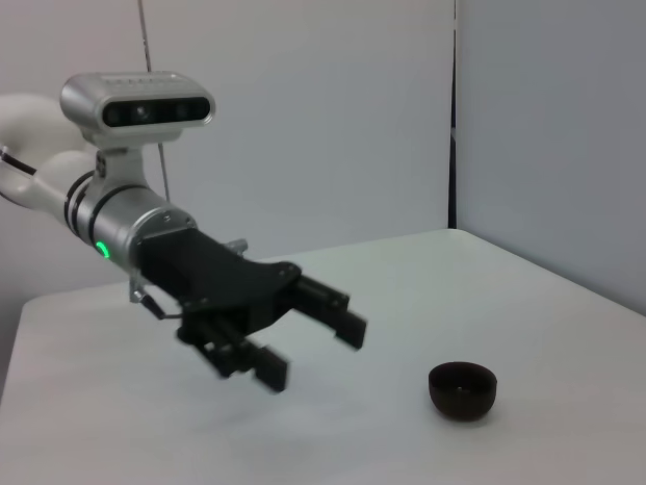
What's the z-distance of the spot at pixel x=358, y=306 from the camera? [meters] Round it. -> approximately 0.70 meters
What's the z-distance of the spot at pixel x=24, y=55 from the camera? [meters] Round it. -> approximately 0.69 meters
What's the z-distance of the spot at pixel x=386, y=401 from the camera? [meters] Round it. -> approximately 0.51 meters
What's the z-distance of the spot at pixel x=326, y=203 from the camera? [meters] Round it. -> approximately 0.87 meters
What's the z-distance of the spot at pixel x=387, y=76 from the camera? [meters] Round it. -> approximately 0.84 meters
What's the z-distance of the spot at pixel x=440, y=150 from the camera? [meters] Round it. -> approximately 0.91 meters
